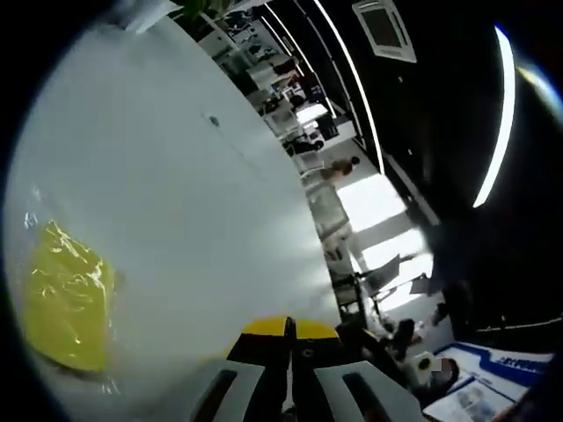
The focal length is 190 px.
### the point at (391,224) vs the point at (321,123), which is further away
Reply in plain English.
The point at (391,224).

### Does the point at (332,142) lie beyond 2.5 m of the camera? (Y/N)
Y

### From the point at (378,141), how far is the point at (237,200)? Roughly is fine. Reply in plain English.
5.0 m

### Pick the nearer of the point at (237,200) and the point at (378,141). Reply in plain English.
The point at (237,200) is closest.

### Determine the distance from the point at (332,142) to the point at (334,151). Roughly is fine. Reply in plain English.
roughly 0.3 m

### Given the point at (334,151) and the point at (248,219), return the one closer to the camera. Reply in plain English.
Pretty sure it's the point at (248,219).

